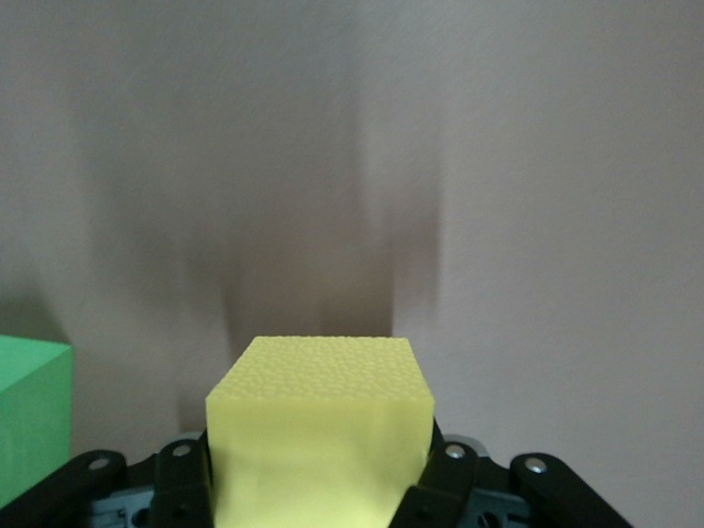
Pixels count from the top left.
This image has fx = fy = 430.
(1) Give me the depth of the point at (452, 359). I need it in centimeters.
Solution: roughly 19.5 centimeters
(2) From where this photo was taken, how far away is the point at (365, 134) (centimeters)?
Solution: roughly 17.3 centimeters
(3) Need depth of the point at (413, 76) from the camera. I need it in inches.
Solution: roughly 6.6 inches
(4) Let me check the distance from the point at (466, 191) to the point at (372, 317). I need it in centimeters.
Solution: roughly 6.7 centimeters
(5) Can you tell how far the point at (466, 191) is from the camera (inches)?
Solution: roughly 7.1 inches
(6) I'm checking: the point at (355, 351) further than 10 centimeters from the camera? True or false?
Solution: true
